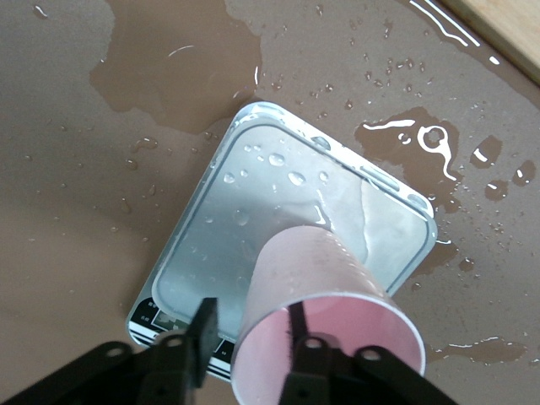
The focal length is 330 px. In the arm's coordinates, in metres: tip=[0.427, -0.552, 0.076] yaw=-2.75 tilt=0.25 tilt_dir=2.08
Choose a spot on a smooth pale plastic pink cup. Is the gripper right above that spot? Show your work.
Smooth pale plastic pink cup: at (305, 265)
Where the gripper would land: (252, 329)
Offset right in the picture ≈ 0.025 m
Offset up in the picture ≈ 0.042 m
Picture right, in the arm's axes = (cos(yaw), sin(yaw)) = (cos(-2.75), sin(-2.75)) = (-0.924, -0.382)
Picture up, in the arm's axes = (-sin(yaw), cos(yaw)) = (0.382, -0.924)
Move = offset right × picture right + offset up × picture up = 0.025 × (-0.924, -0.382) + 0.042 × (0.382, -0.924) = (-0.007, -0.048) m
Target = tip + move = (0.427, -0.552) + (-0.007, -0.048) = (0.420, -0.600) m
Length of the move = √((-0.007)² + (-0.048)²) = 0.049 m
Lined up (within 0.02 m)? 0.049 ≥ 0.02, so no
